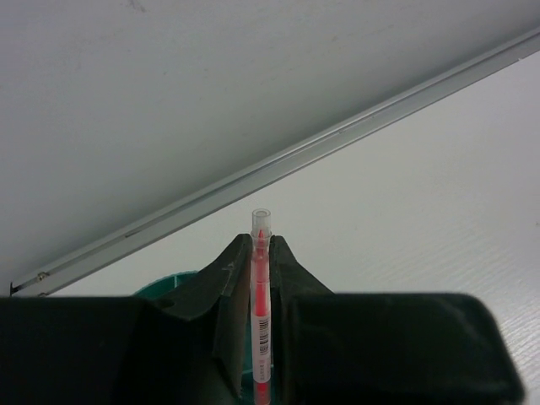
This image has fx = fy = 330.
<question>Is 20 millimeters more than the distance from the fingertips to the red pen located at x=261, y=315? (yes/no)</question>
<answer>No</answer>
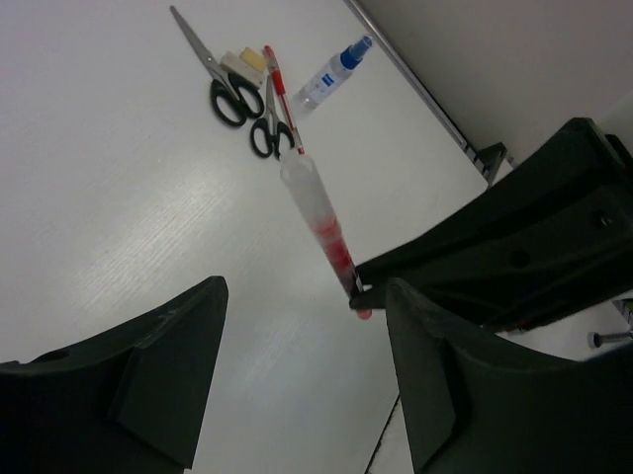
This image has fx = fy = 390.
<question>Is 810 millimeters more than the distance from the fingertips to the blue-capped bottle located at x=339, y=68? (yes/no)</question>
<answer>Yes</answer>
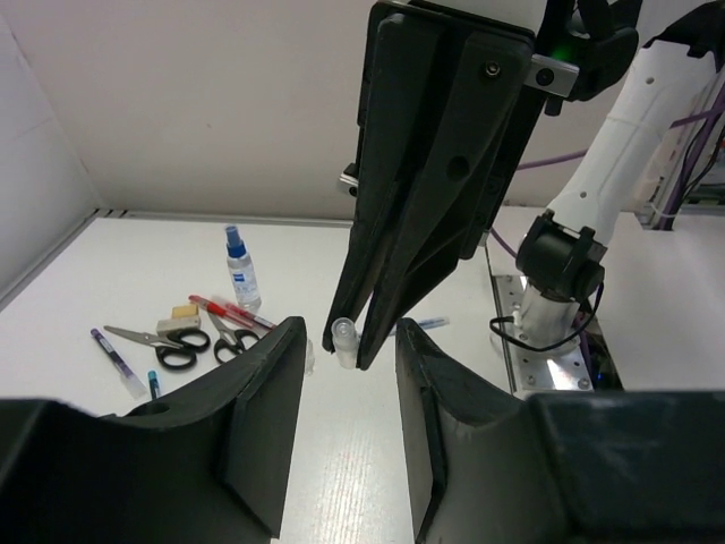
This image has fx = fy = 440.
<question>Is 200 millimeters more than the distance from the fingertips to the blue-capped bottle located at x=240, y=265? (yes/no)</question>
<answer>No</answer>
